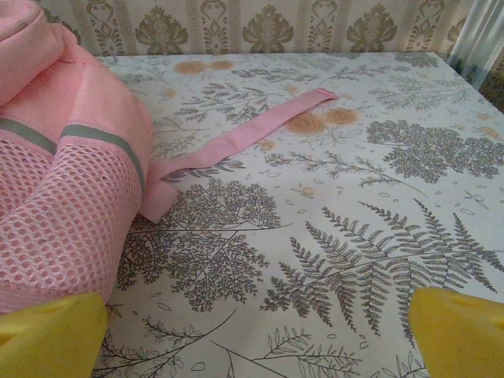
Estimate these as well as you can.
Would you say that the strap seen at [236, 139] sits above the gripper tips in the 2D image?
Yes.
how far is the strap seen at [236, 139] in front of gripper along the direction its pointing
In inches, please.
Around 8.1 inches forward.
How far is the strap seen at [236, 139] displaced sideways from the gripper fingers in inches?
Maybe 0.6 inches left.
